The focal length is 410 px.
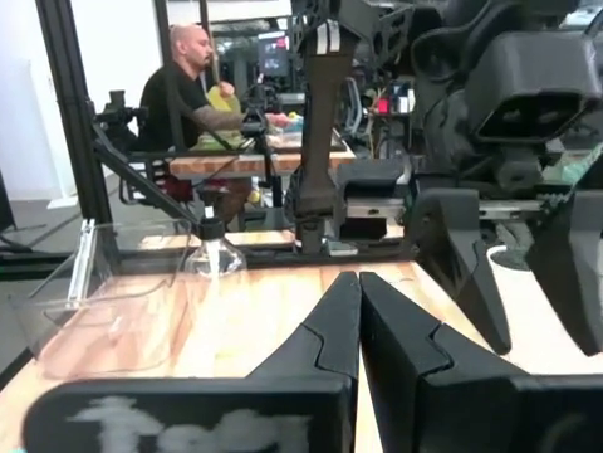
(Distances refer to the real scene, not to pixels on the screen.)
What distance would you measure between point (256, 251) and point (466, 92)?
602 mm

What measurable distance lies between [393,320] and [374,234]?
0.166m

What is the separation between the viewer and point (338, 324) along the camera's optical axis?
74 millimetres

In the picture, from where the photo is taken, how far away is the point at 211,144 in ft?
6.418

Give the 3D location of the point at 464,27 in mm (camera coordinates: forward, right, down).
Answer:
(234, 97, -118)

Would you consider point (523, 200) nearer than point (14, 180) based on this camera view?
Yes

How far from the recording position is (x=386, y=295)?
8.8 cm

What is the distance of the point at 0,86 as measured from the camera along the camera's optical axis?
3.651 meters

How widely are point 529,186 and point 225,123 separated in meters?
1.822

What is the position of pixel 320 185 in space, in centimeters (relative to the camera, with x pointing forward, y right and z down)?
(67.7, 3.3, -6.8)

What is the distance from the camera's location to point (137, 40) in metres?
3.867

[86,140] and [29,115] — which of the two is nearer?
[86,140]

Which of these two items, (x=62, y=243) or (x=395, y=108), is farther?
(x=395, y=108)

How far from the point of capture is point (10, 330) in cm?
216.3

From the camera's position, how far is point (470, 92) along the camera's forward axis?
211mm

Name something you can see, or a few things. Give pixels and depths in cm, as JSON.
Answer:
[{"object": "seated person", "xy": [197, 107], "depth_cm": 191.8}]

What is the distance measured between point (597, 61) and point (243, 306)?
54.1 cm

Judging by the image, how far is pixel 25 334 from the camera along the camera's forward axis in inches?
18.56
